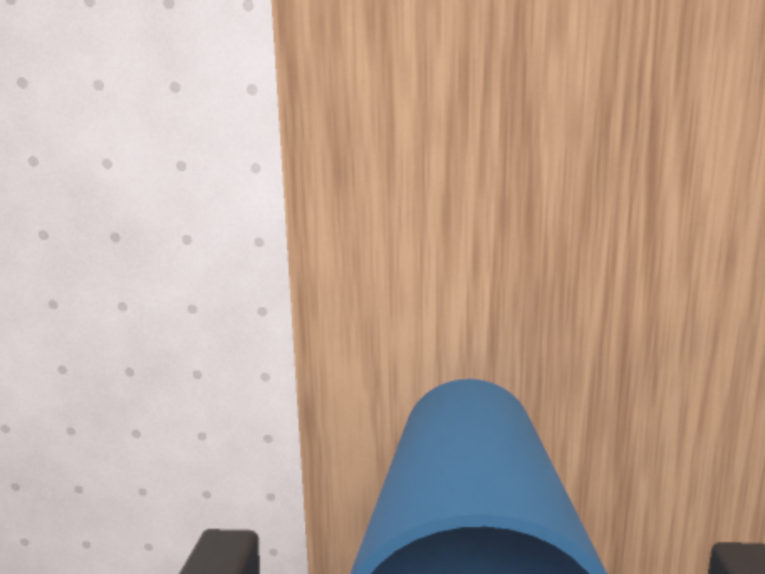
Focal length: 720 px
TCP approach distance the cup @ (475, 571) = 87mm
sideways and up-down gripper shift to the surface at (76, 83) = 122mm to the left, then 86mm up
the surface at (76, 83) approach depth from fingertips = 127mm
the cup @ (475, 571) up/down offset (gripper frame) = 62mm down
